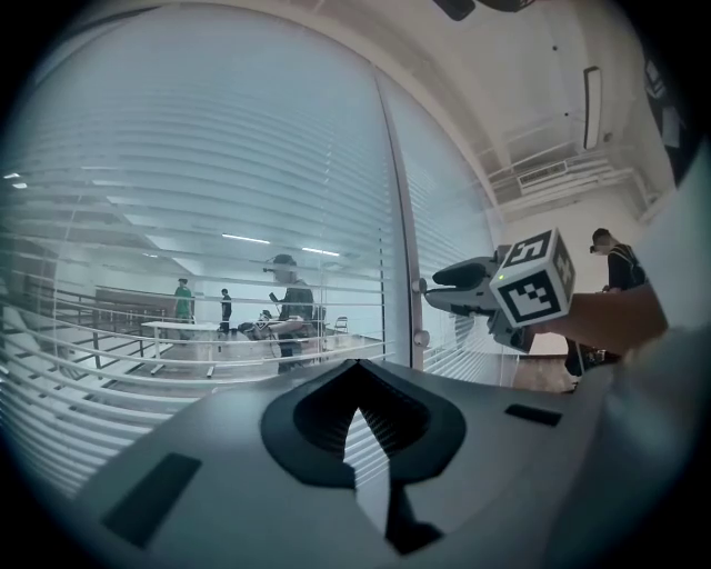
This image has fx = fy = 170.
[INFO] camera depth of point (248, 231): 0.171 meters
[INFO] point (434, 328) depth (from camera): 0.359 meters
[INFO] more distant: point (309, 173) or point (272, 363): point (309, 173)
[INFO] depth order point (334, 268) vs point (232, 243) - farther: point (334, 268)
